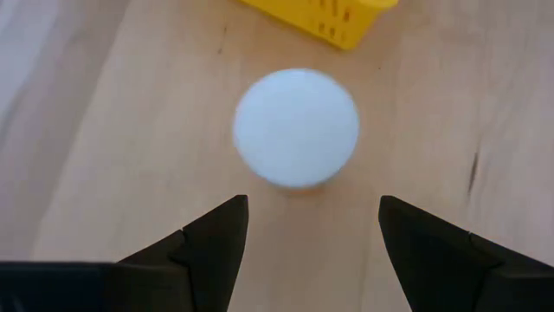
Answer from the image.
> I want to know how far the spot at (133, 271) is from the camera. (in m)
It's roughly 0.045m from the lens.
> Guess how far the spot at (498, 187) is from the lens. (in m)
It's roughly 0.156m from the lens.
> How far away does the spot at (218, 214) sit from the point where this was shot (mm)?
Approximately 87mm.
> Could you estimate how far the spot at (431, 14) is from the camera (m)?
Around 0.184m.
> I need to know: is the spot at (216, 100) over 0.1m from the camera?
Yep
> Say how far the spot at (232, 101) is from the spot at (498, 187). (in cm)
About 16.1cm, straight-line.
